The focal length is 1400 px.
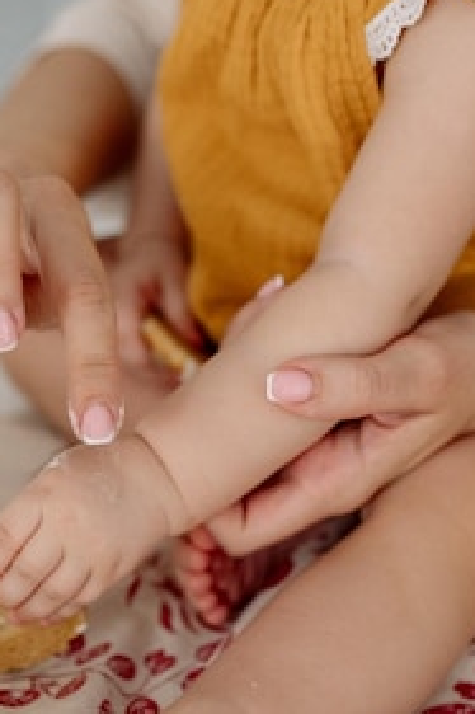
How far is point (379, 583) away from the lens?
0.57 meters

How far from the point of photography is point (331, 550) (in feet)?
1.98

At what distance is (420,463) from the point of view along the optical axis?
0.62 m

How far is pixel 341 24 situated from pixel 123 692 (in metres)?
0.30

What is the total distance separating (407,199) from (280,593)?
168 millimetres

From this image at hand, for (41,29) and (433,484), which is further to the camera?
(41,29)

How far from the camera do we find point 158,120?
806mm

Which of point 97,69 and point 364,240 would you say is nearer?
point 364,240

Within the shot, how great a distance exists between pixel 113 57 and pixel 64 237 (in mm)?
323

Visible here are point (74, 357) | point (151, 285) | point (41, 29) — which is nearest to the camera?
point (74, 357)

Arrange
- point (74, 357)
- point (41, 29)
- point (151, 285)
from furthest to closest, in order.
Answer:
point (41, 29) → point (151, 285) → point (74, 357)

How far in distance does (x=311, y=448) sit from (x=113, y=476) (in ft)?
0.31

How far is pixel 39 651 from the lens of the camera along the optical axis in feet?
1.87

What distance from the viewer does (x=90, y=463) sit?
0.55 m

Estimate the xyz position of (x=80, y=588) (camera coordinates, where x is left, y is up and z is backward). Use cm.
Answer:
(6, -9, -54)

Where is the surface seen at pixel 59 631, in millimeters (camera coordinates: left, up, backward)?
(74, -114, -573)

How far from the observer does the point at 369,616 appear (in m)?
0.56

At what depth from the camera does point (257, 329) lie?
58cm

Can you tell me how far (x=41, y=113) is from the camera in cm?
79

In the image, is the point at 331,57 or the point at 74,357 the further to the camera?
the point at 331,57

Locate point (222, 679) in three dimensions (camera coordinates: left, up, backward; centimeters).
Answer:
(1, -12, -53)

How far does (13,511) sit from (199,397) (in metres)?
0.09

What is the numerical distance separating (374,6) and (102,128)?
237mm
